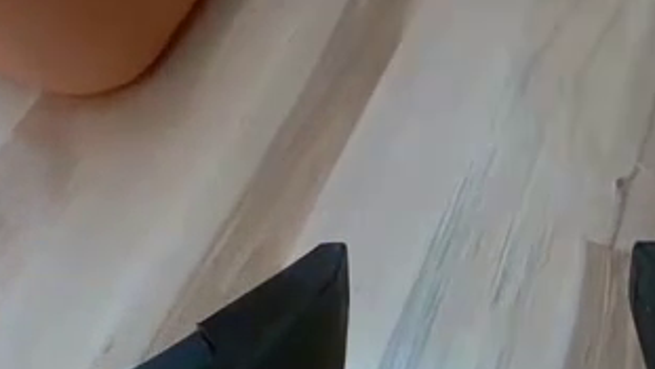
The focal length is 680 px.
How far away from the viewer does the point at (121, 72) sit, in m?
0.274 m
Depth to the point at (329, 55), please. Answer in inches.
10.6 in
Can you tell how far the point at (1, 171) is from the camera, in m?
0.280 m
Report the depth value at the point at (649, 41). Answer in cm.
23.8 cm
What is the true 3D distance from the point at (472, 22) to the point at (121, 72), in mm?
137 mm
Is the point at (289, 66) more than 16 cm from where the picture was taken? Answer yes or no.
Yes
